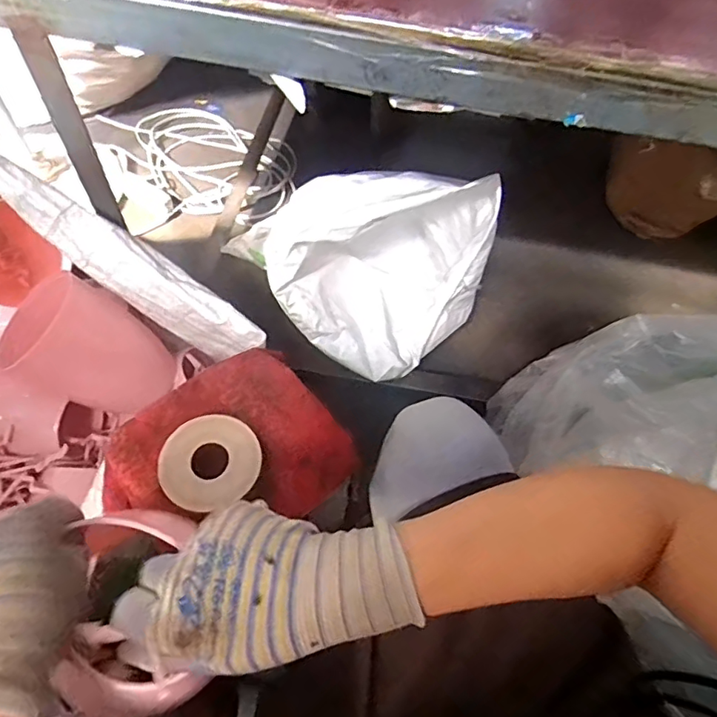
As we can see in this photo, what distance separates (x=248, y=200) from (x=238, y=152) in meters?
0.14

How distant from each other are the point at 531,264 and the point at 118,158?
3.414 ft

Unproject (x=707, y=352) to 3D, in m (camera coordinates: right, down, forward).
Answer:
(0.467, -0.007, 0.710)

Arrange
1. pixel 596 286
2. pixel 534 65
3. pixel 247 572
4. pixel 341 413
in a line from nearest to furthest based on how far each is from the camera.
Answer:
pixel 247 572, pixel 534 65, pixel 341 413, pixel 596 286

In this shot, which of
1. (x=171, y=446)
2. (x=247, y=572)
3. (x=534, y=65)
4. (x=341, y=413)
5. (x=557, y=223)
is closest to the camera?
(x=247, y=572)

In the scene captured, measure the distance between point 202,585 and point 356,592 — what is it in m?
0.08

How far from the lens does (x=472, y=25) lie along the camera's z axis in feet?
1.47

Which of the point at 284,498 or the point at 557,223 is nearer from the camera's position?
the point at 284,498

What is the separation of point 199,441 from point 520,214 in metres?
1.28

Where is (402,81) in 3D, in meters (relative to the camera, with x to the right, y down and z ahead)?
(0.039, -0.248, 0.475)

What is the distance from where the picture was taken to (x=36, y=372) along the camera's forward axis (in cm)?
64.1

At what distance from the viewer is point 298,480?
21.93 inches

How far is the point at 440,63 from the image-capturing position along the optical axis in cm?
45.4

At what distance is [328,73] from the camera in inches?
18.87

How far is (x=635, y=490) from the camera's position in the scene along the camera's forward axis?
1.054 ft

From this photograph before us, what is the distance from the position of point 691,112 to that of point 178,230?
3.542ft

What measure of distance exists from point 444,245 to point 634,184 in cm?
55.8

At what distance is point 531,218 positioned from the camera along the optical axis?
1.53 meters

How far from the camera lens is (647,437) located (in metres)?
0.75

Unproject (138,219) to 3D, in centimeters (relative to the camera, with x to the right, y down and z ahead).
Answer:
(-51.9, -32.8, 125.5)

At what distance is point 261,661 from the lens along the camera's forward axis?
0.892ft

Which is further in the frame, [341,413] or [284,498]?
[341,413]

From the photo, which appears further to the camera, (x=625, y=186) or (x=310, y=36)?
(x=625, y=186)
